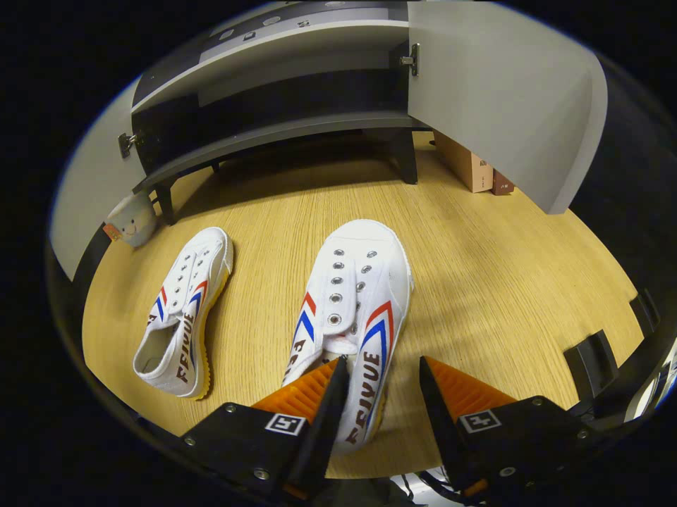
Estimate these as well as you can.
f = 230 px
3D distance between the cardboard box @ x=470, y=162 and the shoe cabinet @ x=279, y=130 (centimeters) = 25.9
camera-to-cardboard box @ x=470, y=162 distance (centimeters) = 24.5
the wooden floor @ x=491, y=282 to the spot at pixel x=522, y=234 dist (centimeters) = 10.4
